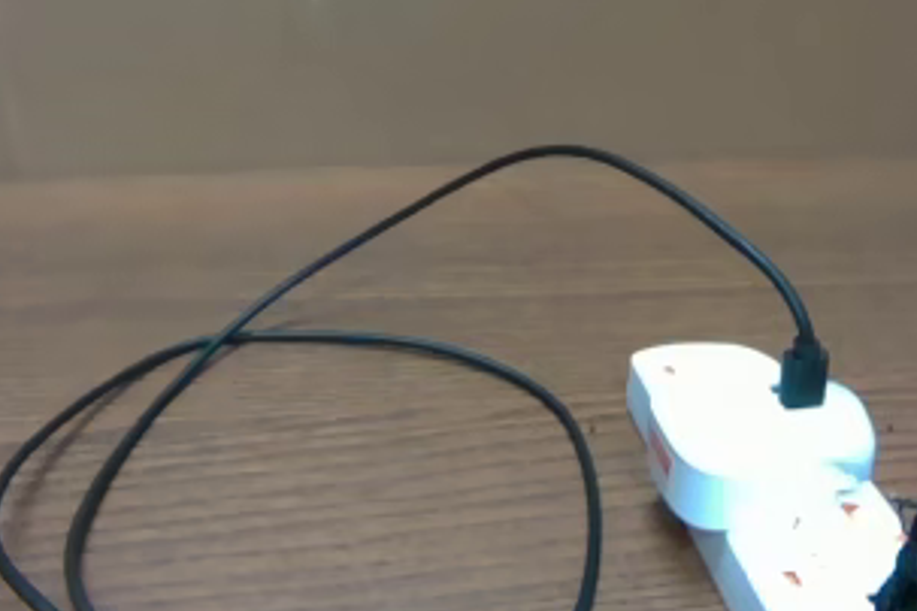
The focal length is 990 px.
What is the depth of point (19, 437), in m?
0.393
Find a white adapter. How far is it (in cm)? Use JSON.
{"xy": [758, 464], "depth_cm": 30.6}
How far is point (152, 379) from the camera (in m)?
0.430
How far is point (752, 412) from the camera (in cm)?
31.8
